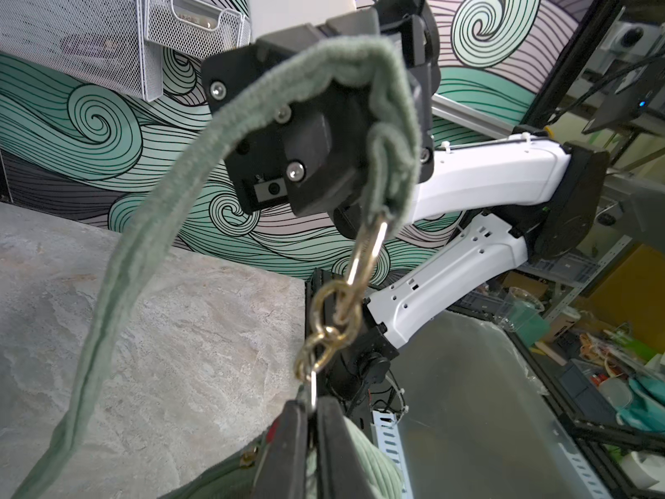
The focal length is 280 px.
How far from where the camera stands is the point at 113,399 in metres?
0.328

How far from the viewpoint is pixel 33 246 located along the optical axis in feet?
1.519

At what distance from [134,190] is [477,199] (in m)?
0.668

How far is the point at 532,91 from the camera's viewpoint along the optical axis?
55.4 cm

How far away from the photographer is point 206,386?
0.383m

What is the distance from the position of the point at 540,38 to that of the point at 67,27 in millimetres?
759

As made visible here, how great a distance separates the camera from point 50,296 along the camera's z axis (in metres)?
0.402

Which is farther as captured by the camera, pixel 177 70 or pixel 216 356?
pixel 177 70

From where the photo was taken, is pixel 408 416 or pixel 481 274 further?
pixel 408 416

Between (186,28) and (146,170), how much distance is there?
0.979ft

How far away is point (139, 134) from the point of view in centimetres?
54.4

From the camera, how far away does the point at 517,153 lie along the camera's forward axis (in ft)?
0.983

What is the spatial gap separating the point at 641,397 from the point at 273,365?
2527mm

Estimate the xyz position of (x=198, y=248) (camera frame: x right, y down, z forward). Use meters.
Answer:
(-0.338, -0.001, 0.676)

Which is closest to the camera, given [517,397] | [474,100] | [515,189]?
[515,189]

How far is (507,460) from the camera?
1.546ft

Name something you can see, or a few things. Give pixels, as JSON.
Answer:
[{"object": "thin strap", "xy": [159, 242]}]

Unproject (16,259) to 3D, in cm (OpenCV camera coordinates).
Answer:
(-53.6, 1.5, 42.9)
